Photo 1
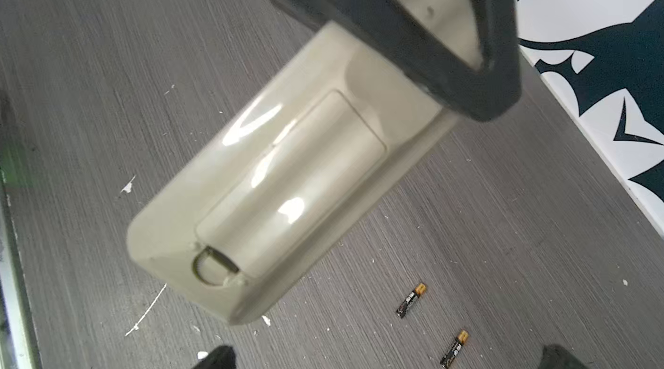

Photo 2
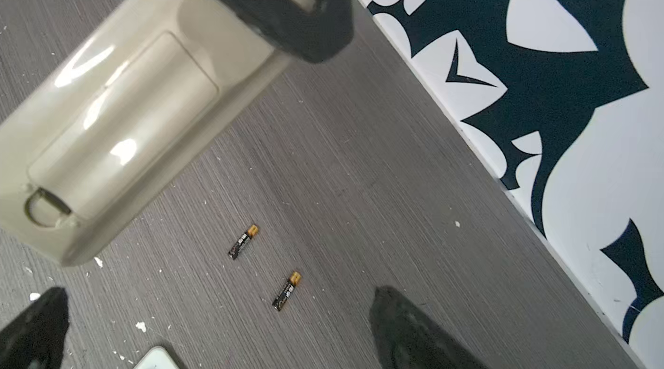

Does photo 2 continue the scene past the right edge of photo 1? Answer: yes
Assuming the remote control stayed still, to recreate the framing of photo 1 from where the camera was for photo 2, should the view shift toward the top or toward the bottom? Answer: toward the top
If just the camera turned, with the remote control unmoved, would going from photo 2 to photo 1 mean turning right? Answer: no
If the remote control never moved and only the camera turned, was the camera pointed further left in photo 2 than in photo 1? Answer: no
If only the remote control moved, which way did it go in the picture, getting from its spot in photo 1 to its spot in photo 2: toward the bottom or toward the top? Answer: toward the top
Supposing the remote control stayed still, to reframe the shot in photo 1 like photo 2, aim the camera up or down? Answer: down
